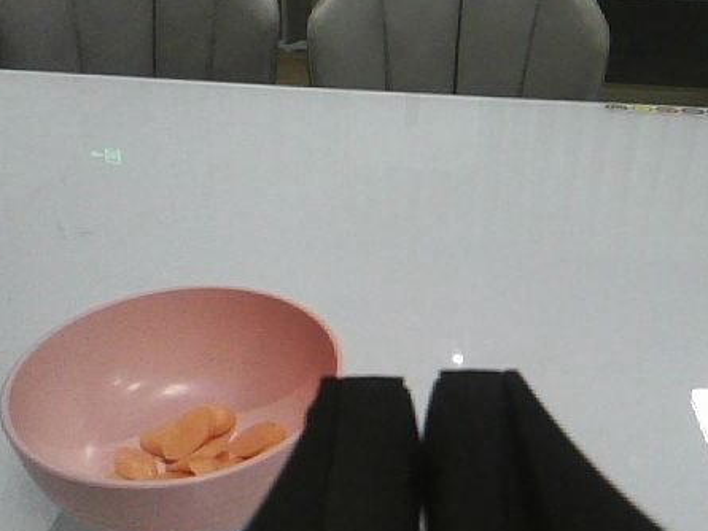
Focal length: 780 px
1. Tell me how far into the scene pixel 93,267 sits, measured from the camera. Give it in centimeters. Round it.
53 cm
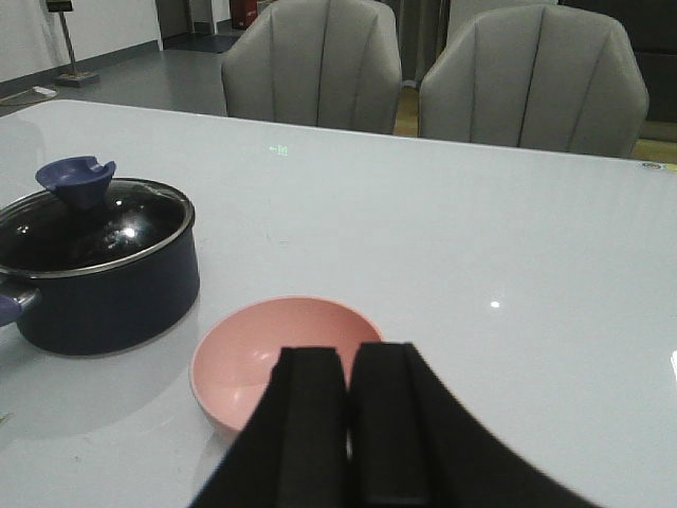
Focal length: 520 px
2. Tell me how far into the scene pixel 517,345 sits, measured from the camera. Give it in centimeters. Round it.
45 cm
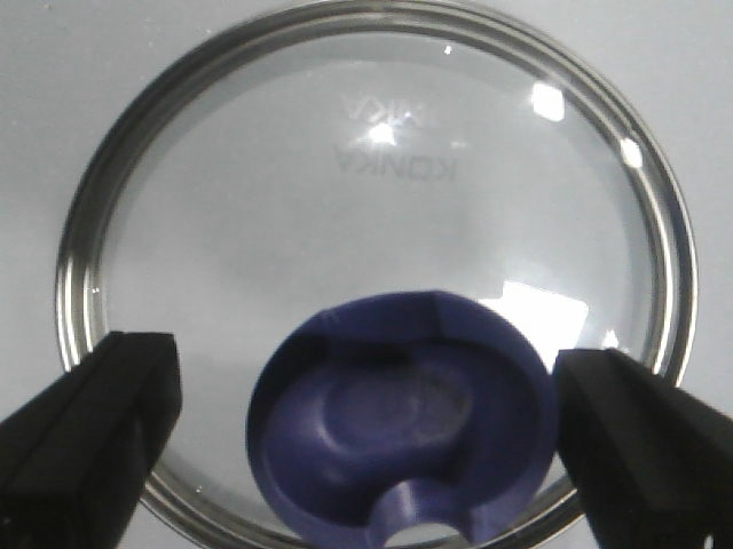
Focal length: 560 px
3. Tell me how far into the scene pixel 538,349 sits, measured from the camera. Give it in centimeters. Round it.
17 cm
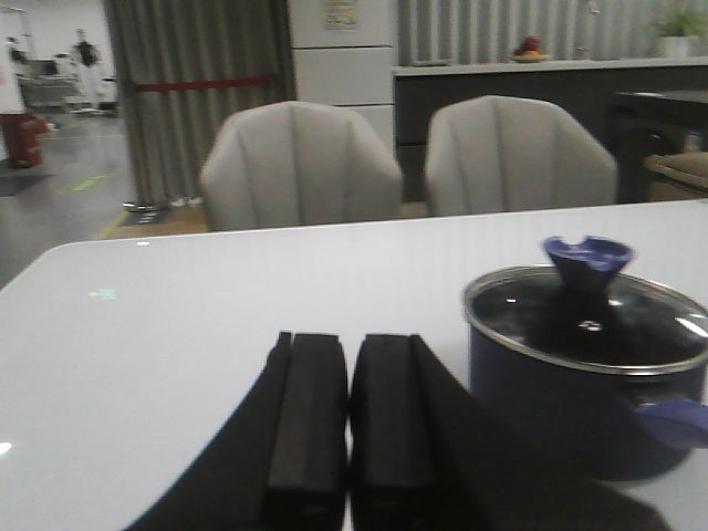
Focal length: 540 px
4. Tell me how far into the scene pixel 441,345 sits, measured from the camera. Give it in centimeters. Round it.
53 cm
